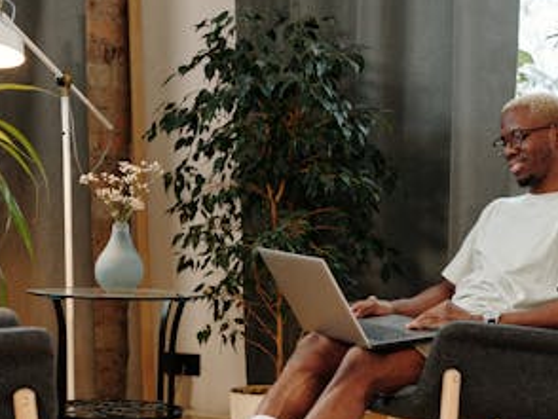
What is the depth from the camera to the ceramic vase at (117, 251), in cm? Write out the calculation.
Opposite edges: (119, 220), (119, 290)
Real size parallel to the image plane ≈ 17.9 cm
Apparent size = 290 - 220 = 70 px
Focal length ≈ 1320 px
Distance = focal length · real size / apparent size = 1320 · 17.9 / 70 = 337.5 cm
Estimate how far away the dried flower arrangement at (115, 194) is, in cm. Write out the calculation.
Opposite edges: (80, 176), (160, 175)
Real size parallel to the image plane ≈ 20.9 cm
Apparent size = √((160 - 80)² + (176 - 175)²) = 80 px
Distance = focal length · real size / apparent size = 1320 · 20.9 / 80 = 344.8 cm
